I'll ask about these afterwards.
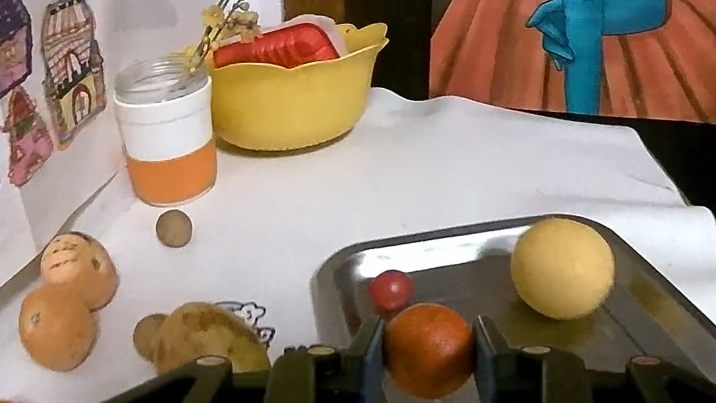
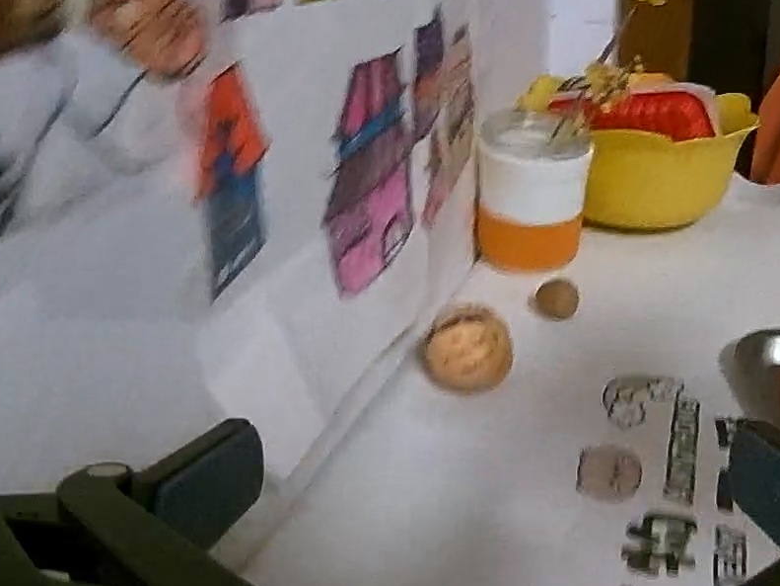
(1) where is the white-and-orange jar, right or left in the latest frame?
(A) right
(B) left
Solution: A
